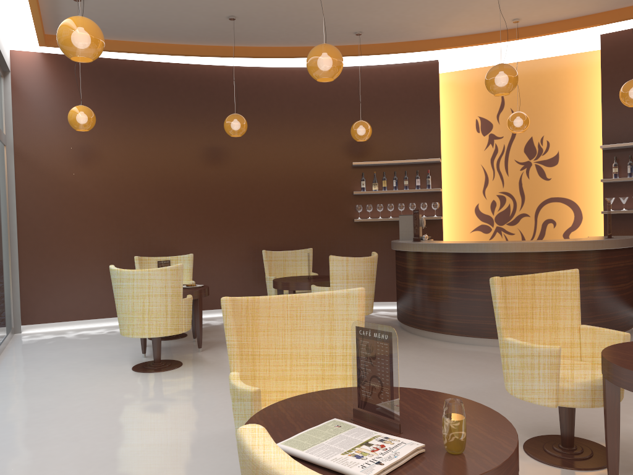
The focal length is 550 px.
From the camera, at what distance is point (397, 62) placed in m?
8.68

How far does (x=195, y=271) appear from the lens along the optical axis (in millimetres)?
8247

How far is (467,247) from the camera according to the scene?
5803 millimetres

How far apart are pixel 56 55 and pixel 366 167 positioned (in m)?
4.70

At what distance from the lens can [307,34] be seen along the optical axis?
765 cm

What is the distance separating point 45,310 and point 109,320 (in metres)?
0.85

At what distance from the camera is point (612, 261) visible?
578 cm

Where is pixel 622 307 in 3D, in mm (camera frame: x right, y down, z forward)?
(3295, 748, 5898)

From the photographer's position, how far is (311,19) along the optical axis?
280 inches

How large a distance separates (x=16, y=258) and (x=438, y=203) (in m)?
5.99

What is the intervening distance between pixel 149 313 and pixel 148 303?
0.29 feet

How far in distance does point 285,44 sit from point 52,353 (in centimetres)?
519

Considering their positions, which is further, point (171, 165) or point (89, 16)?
point (171, 165)

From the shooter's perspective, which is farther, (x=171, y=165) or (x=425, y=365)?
(x=171, y=165)

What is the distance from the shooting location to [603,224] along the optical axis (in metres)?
8.15

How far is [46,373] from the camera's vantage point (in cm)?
522

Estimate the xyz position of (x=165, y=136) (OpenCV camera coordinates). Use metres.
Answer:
(-2.22, -1.49, 8.09)

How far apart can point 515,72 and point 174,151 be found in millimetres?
5028

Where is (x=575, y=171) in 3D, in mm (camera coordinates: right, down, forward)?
(3911, -995, 8289)

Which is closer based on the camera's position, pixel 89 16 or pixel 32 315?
pixel 89 16

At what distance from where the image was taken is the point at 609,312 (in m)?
5.77

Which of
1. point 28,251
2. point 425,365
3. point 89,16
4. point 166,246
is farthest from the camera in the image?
point 166,246

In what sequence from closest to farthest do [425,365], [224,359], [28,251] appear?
[425,365] → [224,359] → [28,251]
